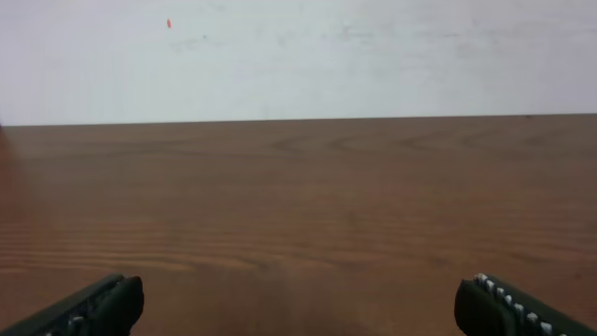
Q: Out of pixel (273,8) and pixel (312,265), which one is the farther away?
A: pixel (273,8)
